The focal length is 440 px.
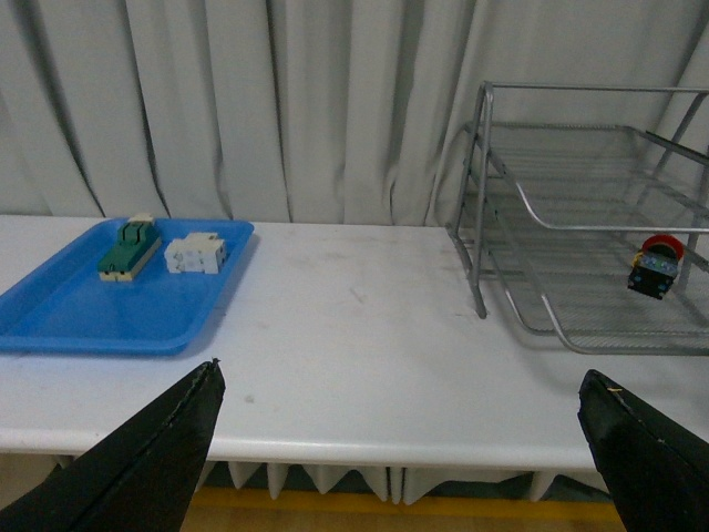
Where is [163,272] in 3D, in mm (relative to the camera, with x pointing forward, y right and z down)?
(640, -277, -1)

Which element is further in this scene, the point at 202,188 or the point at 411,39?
the point at 202,188

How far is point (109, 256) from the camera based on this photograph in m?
0.626

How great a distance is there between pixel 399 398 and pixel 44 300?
0.482 meters

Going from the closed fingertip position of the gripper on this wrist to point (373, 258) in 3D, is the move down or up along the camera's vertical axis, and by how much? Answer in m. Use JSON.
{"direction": "up", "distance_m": 0.043}

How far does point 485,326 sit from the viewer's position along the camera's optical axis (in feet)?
1.766

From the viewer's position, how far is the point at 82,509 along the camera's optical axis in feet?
0.194

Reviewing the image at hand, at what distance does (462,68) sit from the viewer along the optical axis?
1.995 feet

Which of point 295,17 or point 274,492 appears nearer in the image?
point 295,17

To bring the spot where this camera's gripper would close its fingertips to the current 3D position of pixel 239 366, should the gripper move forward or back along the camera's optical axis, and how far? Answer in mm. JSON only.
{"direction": "forward", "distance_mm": 375}

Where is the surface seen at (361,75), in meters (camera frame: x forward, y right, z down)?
(0.620, 0.011, -0.276)

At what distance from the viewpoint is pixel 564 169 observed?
0.678 metres

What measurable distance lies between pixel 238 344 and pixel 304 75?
1.290ft

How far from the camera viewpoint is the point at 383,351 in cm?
50.0

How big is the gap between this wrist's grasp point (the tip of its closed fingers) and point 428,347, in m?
0.416

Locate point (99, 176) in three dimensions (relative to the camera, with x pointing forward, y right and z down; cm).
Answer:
(74.0, -43.0, -16.2)

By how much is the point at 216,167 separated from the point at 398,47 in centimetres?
34.4

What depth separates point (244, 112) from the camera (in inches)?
26.31

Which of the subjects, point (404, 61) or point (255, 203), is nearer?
point (404, 61)

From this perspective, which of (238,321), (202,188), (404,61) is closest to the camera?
(238,321)

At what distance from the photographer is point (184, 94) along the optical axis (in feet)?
2.151

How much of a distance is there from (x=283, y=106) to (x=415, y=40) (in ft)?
0.720

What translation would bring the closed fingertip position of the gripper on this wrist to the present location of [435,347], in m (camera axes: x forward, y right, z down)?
(0.404, 0.084, 0.064)

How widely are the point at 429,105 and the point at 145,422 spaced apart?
63.6 centimetres

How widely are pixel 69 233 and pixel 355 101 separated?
1.745 ft

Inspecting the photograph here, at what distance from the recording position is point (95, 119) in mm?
683

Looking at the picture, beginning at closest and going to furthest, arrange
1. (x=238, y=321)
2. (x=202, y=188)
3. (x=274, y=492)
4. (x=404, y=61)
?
(x=238, y=321)
(x=404, y=61)
(x=202, y=188)
(x=274, y=492)
